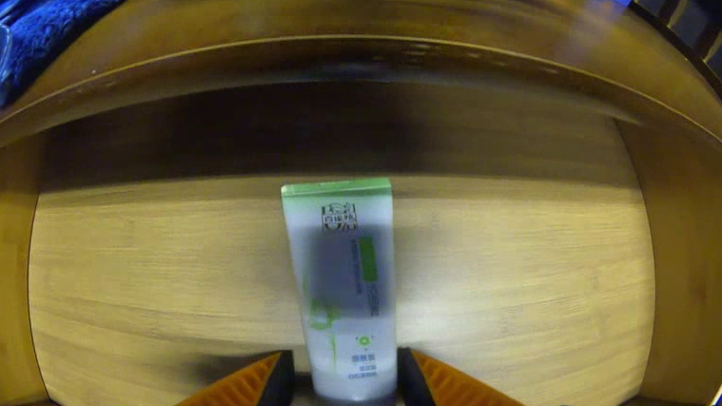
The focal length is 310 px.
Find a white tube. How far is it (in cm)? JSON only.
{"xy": [345, 298], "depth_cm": 11.8}
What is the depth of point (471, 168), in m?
0.161
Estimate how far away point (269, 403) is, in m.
0.096
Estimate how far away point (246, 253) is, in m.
0.151
